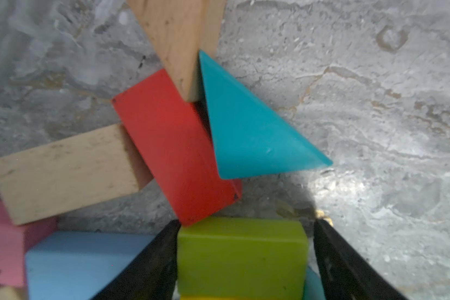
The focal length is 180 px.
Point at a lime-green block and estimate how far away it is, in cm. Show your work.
Position in the image: (242, 257)
Opposite edges: (177, 255), (306, 261)
Size in pixels = sqrt((306 - 177)^2 + (261 - 255)^2) = 129 px
Real size ≈ 5.8 cm
Depth = focal length * real size / size in pixels = 180 * 5.8 / 129 = 8.1 cm
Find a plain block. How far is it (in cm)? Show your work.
Position in the image: (86, 169)
Opposite edges: (60, 140), (80, 207)
Size in pixels = sqrt((80 - 60)^2 + (207 - 140)^2) = 70 px
Real size ≈ 2.9 cm
Depth = focal length * real size / size in pixels = 180 * 2.9 / 70 = 7.5 cm
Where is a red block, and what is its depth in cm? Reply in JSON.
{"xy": [162, 121], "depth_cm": 7.4}
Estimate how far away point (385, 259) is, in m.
0.103
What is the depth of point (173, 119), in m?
0.074
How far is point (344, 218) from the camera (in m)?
0.099
